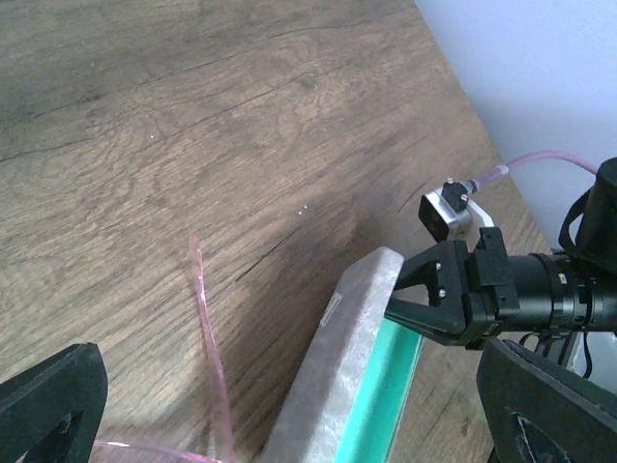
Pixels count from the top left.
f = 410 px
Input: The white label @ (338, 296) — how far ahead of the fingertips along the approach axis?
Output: Around 17.9 centimetres to go.
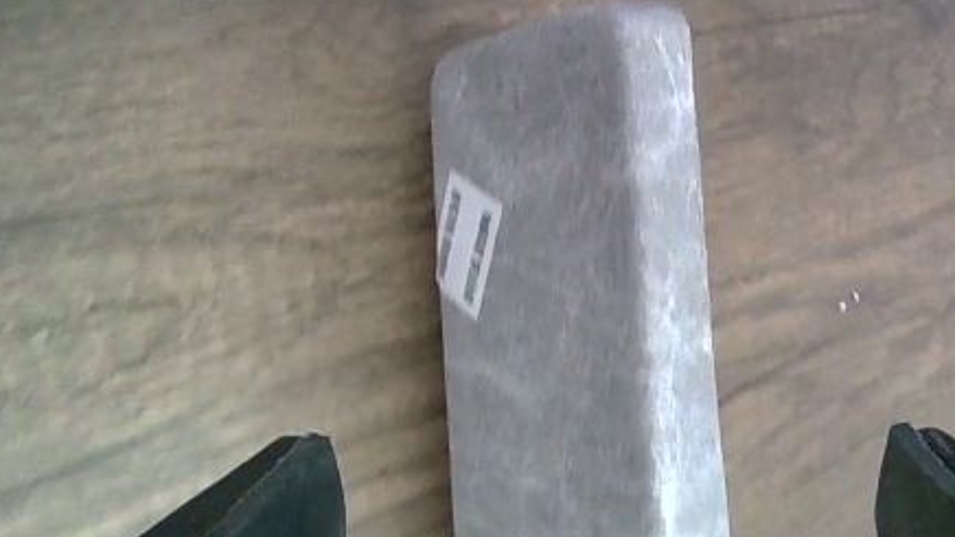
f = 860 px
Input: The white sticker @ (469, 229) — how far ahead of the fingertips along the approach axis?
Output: Around 8.9 centimetres to go.
